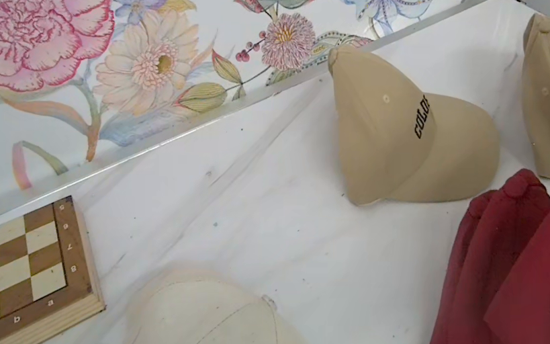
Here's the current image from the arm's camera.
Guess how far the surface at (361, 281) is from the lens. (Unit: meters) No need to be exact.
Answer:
0.43 meters
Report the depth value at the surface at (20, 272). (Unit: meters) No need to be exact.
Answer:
0.45 meters
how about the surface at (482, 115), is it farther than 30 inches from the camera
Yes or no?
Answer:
No
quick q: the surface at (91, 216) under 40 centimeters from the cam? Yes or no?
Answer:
No
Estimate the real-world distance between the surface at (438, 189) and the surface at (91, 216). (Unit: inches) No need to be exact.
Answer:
15 inches
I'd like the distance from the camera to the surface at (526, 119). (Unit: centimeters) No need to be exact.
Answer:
48 centimeters
